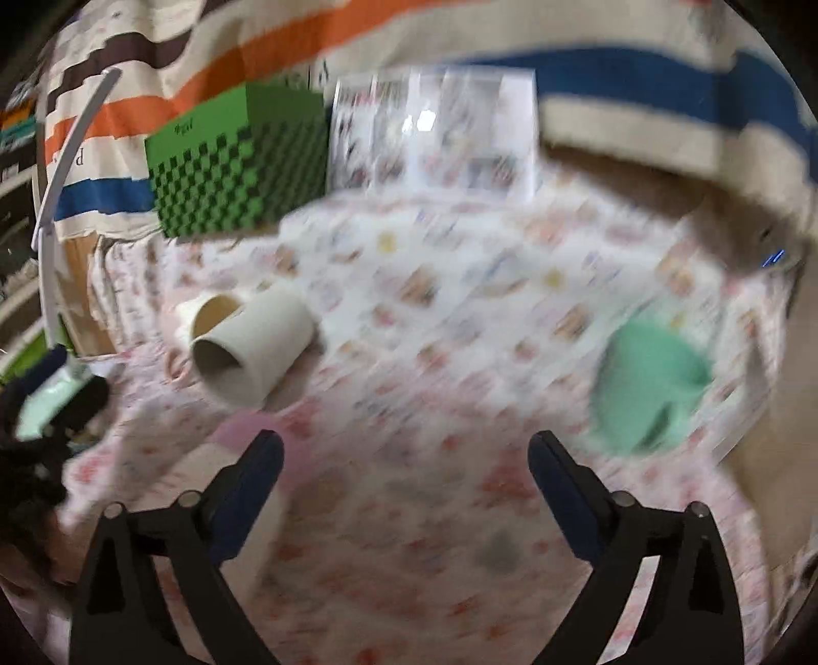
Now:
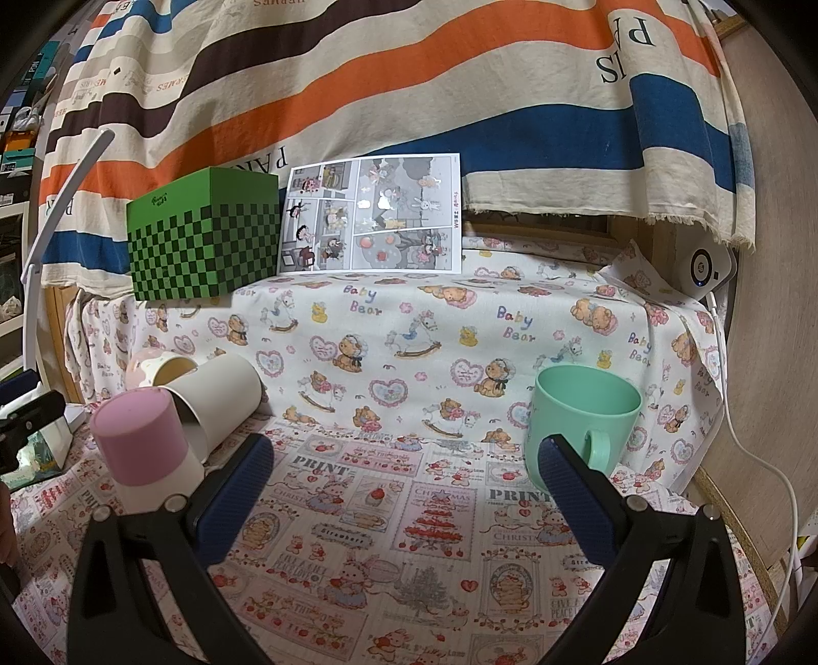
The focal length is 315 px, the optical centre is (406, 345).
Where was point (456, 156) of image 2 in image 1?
[531, 74]
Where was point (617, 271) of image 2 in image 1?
[694, 227]
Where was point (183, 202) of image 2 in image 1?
[214, 126]
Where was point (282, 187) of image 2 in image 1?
[328, 104]
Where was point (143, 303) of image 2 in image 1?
[174, 240]
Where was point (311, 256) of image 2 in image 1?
[366, 176]
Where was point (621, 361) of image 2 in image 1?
[690, 326]
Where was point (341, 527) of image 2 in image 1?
[413, 482]
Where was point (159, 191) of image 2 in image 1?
[182, 118]
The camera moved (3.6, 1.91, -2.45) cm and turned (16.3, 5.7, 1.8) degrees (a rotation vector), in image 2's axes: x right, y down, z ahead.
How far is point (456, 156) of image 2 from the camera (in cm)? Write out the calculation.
Match in image 1: (531, 74)
Lens distortion: too large to triangulate
Depth by eye ≈ 33.0 cm
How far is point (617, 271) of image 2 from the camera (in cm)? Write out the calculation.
Match in image 1: (694, 227)
Lens distortion: too large to triangulate
Depth by eye ≈ 29.0 cm
